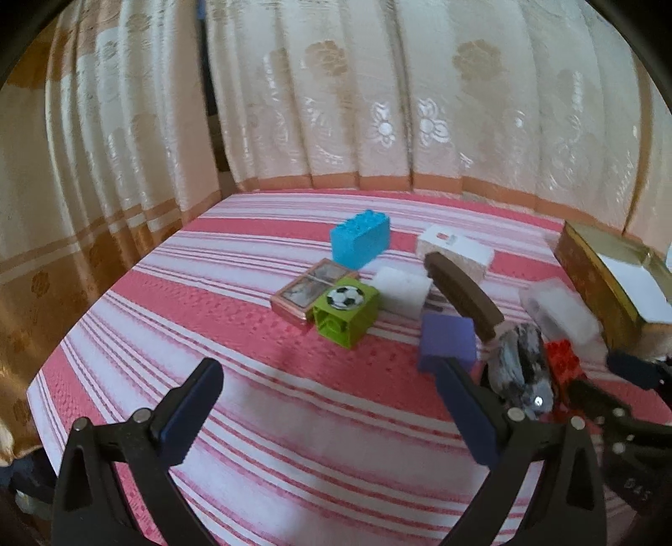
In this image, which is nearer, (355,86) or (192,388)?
(192,388)

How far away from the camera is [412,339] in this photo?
18.4 centimetres

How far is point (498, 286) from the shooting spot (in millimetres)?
217

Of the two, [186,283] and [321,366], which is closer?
[321,366]

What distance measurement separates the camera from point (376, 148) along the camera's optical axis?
0.39 metres

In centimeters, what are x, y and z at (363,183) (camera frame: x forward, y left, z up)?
(44.5, -6.4, 19.3)

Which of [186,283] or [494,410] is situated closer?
[494,410]

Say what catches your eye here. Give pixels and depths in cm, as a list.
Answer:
- carton [456,251]: 22.4 cm
- flat case [312,290]: 21.3 cm
- big building block [360,238]: 24.1 cm
- small box [448,341]: 15.5 cm
- brush [462,290]: 18.7 cm

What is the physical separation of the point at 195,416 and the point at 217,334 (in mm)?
137

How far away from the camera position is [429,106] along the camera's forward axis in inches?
11.89

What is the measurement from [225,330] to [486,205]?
44.7cm

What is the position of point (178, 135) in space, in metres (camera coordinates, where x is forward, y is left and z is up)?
(0.346, 0.272, 0.276)

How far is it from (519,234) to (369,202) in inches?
9.73

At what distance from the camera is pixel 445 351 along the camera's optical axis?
149mm

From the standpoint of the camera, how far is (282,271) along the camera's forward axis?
0.27 metres

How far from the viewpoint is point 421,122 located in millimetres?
327

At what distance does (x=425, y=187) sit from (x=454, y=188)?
0.05 metres

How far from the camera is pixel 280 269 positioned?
0.900ft
